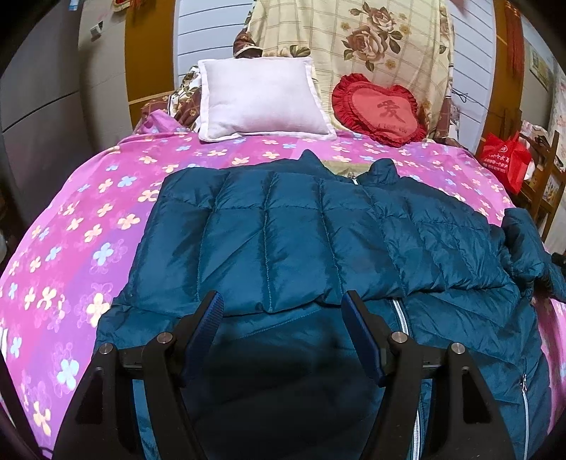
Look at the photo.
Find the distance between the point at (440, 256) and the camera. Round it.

20 cm

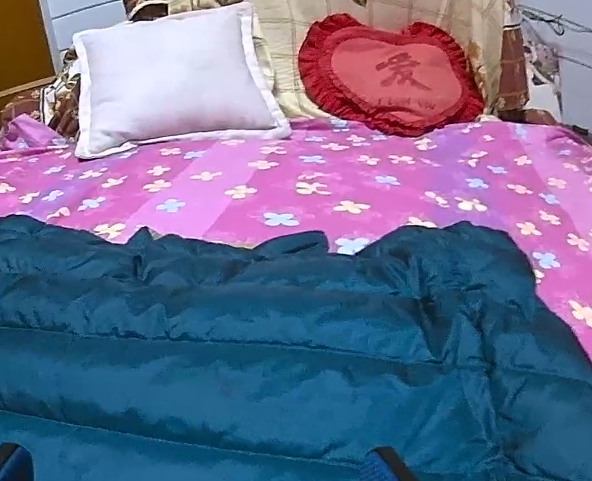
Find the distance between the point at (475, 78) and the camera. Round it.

95 cm

